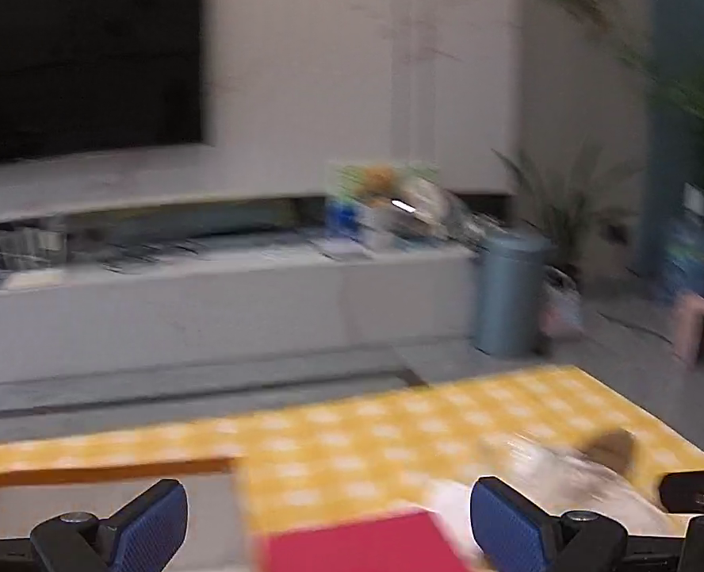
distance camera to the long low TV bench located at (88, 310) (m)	1.7
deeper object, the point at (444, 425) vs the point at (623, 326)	point at (623, 326)
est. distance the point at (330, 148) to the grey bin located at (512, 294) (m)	0.8
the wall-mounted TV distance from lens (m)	1.6
